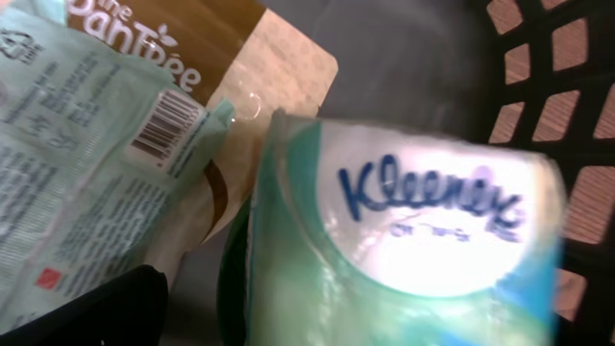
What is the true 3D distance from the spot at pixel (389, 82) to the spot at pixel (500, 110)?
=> 55 mm
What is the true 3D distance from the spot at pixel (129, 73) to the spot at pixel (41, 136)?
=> 34 mm
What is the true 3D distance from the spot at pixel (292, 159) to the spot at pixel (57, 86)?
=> 98 mm
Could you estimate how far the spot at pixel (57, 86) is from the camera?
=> 100 mm
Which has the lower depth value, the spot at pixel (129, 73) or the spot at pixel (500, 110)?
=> The spot at pixel (129, 73)
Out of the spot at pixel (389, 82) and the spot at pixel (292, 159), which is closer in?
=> The spot at pixel (292, 159)
